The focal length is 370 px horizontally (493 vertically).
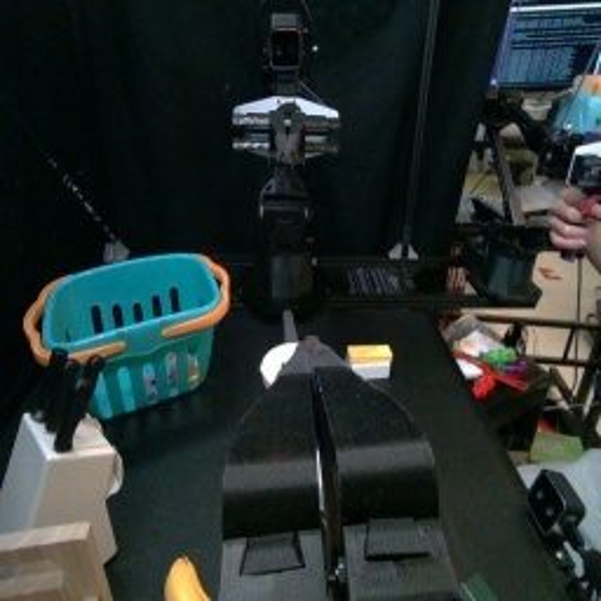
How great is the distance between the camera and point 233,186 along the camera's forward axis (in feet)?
2.96

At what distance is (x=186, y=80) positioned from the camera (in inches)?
32.38

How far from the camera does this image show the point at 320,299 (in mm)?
733

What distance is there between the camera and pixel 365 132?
846 millimetres

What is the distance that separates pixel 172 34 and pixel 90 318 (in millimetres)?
495

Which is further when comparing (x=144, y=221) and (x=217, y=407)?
(x=144, y=221)

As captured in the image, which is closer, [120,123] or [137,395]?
[137,395]

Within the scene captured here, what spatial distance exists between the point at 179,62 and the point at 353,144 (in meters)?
0.41

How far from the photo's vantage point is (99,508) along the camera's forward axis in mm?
367

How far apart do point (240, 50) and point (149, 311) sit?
473 millimetres

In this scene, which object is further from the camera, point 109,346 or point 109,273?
point 109,273

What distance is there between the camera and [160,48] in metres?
0.79

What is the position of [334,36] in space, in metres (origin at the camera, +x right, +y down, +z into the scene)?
(0.071, -0.436, 0.795)

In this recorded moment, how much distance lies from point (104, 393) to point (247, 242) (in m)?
0.51

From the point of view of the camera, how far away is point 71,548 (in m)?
0.30

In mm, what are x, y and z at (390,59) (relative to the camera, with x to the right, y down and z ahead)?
(195, -400, 801)

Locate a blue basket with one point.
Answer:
(132, 329)

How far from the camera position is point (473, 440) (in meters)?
0.52
